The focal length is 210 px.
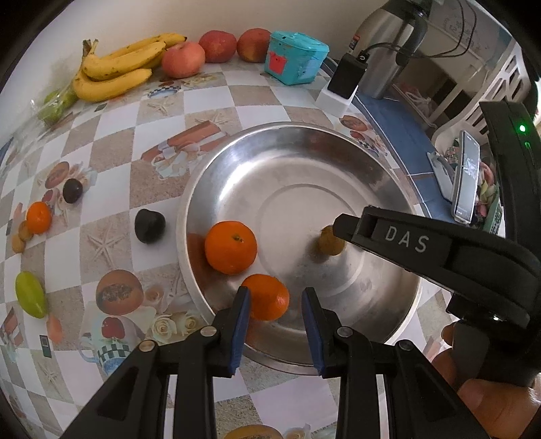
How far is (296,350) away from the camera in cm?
14.0

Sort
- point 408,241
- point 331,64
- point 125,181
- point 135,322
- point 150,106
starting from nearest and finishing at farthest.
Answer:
point 408,241 < point 135,322 < point 125,181 < point 150,106 < point 331,64

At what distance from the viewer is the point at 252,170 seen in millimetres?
199

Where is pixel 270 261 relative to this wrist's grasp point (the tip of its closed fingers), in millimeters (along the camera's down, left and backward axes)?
(-14, 3, -47)

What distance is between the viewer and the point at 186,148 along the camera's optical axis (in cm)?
19.7

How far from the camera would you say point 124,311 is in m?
0.135

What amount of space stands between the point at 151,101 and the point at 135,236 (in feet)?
0.674

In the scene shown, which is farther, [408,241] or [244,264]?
[244,264]

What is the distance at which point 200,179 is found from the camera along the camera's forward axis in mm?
155

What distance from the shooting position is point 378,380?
0.527 ft

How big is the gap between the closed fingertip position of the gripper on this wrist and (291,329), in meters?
0.053

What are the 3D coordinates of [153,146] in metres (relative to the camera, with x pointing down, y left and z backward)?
(-0.104, 0.138, -0.190)

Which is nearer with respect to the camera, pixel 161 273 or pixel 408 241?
pixel 408 241

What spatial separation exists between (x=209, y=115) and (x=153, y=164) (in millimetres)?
95

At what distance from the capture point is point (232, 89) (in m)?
0.246

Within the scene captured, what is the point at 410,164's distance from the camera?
27.9 cm

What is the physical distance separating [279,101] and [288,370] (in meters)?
0.317

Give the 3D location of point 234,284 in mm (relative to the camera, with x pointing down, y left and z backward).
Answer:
(37, 32, -162)

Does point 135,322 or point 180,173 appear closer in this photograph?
point 135,322

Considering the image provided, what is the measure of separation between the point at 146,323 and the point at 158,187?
0.127 m

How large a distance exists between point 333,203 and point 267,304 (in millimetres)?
137

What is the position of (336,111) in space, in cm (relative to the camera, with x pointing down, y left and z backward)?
(-19.4, -9.6, -26.7)

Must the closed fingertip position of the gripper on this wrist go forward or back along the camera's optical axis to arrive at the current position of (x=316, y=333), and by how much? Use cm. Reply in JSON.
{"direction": "back", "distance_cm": 5.3}

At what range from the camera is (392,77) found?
295 millimetres

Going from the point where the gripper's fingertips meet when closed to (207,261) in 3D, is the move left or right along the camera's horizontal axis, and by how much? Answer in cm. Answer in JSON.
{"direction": "left", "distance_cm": 5.0}

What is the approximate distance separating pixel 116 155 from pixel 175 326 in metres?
0.200

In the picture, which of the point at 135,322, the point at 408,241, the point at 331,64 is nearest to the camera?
the point at 408,241
